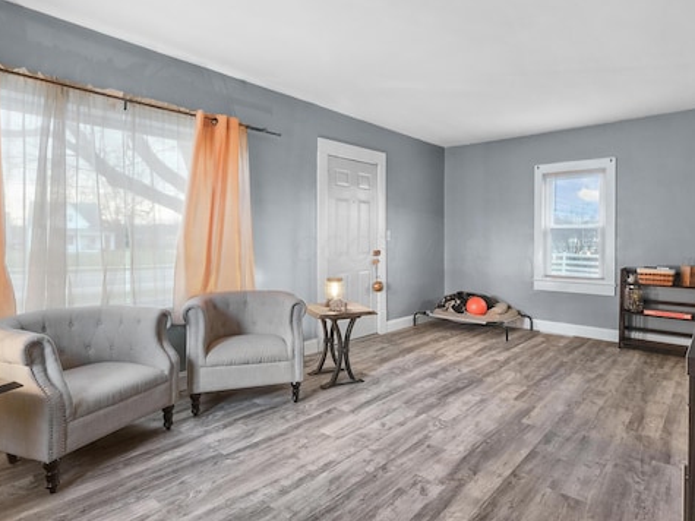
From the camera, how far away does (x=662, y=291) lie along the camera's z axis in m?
4.33

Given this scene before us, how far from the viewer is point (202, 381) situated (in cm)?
293

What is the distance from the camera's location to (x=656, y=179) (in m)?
4.29

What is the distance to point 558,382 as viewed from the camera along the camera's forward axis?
340cm

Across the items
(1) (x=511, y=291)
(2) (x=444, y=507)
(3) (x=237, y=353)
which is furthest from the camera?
(1) (x=511, y=291)

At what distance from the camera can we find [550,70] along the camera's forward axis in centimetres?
328

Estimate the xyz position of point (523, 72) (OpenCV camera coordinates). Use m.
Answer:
(1.47, -1.57, 3.34)

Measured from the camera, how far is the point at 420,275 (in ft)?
19.1

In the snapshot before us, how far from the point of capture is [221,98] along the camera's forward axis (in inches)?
145

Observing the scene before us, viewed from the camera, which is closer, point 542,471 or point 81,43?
point 542,471

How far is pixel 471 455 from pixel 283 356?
56.0 inches

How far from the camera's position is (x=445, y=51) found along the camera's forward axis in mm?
3063

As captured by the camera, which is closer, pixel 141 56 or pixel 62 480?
pixel 62 480

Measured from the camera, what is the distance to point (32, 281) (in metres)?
2.76

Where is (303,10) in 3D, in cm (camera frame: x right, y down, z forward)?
(-27, -156, 261)

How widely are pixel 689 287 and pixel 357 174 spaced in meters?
3.71

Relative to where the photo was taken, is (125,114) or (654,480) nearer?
(654,480)

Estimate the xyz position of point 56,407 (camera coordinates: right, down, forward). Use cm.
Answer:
(-137, 69, 216)

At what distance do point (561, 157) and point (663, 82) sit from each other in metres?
1.60

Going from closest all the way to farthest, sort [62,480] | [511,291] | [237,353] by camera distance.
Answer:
[62,480] → [237,353] → [511,291]

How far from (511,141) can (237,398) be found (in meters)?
4.57

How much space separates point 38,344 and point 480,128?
472cm

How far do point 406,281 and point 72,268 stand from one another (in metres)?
3.73
